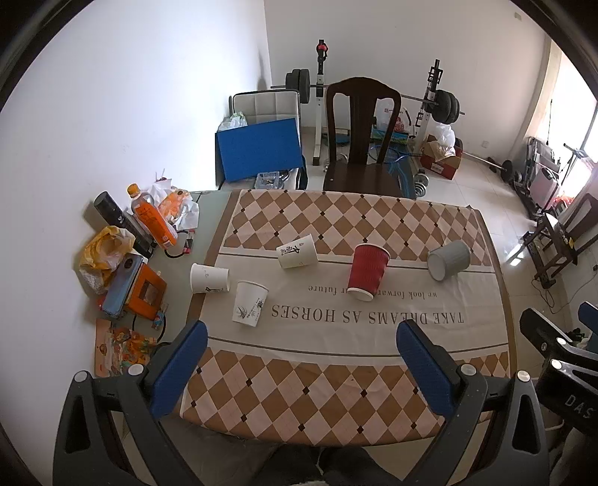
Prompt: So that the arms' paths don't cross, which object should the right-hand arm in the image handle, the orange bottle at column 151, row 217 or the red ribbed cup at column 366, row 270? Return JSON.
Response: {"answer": "the red ribbed cup"}

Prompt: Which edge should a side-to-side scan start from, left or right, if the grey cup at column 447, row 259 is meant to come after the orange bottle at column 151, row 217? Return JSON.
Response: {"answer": "left"}

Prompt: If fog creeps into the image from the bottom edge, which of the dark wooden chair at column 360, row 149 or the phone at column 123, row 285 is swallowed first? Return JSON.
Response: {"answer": "the phone"}

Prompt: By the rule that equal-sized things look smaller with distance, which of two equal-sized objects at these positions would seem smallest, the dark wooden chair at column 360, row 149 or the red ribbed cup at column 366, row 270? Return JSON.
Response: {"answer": "the dark wooden chair"}

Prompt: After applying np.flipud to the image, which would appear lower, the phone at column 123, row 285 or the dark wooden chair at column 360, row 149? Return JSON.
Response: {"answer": "the dark wooden chair"}

